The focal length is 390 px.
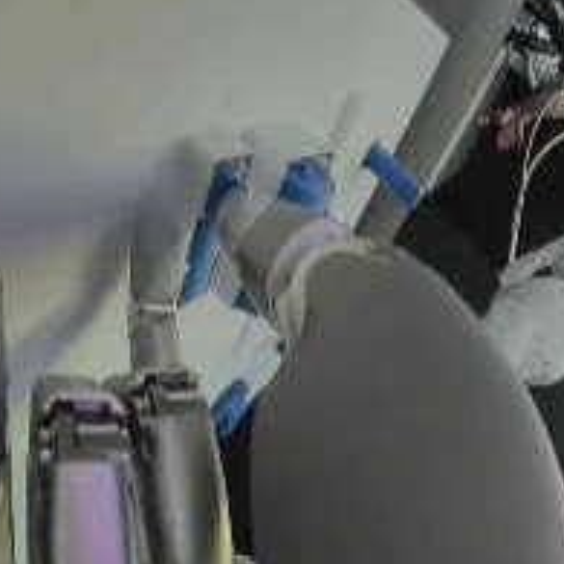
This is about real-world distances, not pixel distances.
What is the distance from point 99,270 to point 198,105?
53 mm

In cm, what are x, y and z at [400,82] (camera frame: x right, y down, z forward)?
(8.3, -11.0, 25.4)

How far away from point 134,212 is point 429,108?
362mm

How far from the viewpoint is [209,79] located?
0.114 m

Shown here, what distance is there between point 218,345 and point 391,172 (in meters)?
0.147

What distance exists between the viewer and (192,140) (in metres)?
0.123

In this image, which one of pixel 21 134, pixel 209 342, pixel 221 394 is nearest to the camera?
pixel 21 134

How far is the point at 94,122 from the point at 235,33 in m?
0.050

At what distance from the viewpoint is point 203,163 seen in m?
0.124

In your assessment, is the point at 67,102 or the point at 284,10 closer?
the point at 67,102

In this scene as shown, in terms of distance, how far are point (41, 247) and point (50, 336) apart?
0.032 meters

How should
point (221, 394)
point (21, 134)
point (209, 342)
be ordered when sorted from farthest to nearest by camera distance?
point (221, 394)
point (209, 342)
point (21, 134)

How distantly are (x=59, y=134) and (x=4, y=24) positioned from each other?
0.027 metres

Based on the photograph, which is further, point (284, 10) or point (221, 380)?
point (221, 380)

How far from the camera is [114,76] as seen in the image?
86mm

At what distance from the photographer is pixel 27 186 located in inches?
3.14

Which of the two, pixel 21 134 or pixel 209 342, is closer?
pixel 21 134

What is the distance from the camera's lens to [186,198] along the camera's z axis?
13.2cm

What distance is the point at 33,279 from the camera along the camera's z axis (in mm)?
95

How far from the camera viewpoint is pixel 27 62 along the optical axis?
0.065 meters

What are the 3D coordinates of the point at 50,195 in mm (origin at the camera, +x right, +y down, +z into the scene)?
(-58, -19, 87)

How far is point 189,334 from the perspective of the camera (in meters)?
0.201

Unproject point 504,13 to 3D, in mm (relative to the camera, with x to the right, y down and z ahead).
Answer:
(323, -309, 472)
